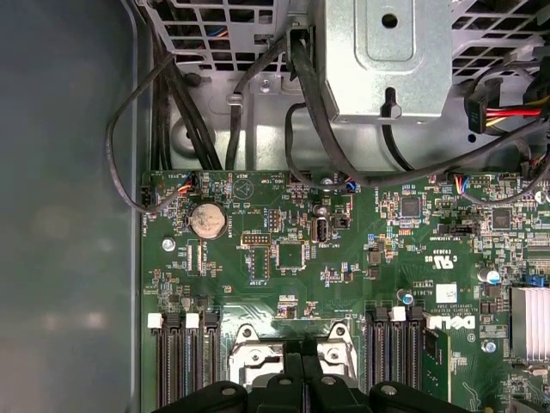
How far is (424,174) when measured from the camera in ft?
0.654

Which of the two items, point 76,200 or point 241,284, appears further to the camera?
point 241,284

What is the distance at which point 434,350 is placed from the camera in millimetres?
187

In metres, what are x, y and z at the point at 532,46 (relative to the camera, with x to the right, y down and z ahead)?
(0.136, -0.087, 0.177)

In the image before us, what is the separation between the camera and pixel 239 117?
21.9 cm

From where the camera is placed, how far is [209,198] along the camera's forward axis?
0.667 ft

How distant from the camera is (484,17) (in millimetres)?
155

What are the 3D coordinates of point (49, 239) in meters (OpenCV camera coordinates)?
(-0.080, 0.010, 0.120)

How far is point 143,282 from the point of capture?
0.200 meters

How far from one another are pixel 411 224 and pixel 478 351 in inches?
3.52

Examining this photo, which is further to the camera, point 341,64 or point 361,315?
point 361,315

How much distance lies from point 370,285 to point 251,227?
8.0 centimetres

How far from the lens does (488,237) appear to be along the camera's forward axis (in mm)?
210

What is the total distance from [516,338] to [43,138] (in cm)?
26.5

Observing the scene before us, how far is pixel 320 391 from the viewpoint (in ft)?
0.325

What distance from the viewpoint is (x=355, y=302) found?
8.09 inches

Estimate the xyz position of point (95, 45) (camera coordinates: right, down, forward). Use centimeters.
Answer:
(-8.1, -7.5, 15.2)

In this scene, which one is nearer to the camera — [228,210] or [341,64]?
[341,64]

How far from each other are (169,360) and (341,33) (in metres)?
0.188

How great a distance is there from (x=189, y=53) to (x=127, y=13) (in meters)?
0.040

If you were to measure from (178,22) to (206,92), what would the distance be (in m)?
0.065
